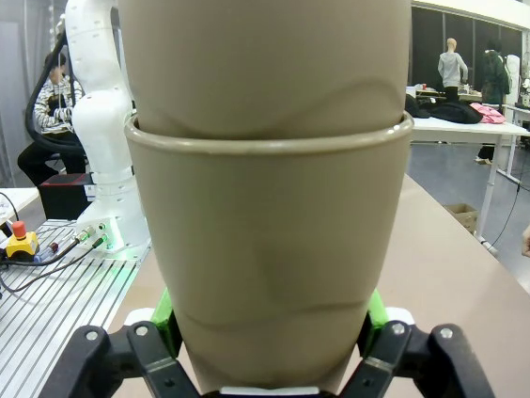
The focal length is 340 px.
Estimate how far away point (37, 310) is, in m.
0.590
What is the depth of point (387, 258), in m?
0.509
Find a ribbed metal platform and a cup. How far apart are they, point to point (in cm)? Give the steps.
Ribbed metal platform: pixel (5, 358), depth ≈ 45.3 cm
Cup: pixel (270, 230), depth ≈ 6.6 cm
Offset across the image ≈ 54.7 cm
Depth offset = 45.3 - 6.6 = 38.7 cm
Distance = sqrt(offset across the image^2 + depth offset^2) = sqrt(54.7^2 + 38.7^2) = 67.0 cm
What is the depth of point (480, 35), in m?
5.384
